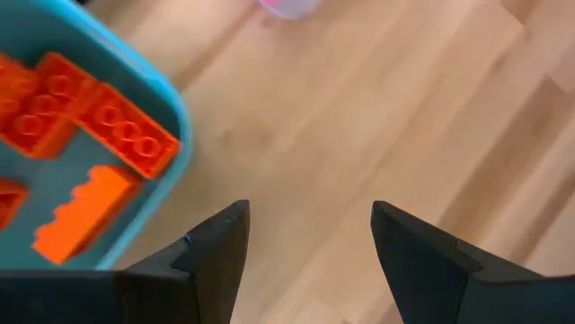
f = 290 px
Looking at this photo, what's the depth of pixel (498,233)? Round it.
Around 10 in
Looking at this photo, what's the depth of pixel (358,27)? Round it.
Around 10 in
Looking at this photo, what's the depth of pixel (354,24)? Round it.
Around 10 in
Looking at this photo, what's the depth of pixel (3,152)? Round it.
Around 8 in
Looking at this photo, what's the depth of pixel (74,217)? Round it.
Around 7 in
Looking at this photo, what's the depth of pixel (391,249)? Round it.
Around 4 in
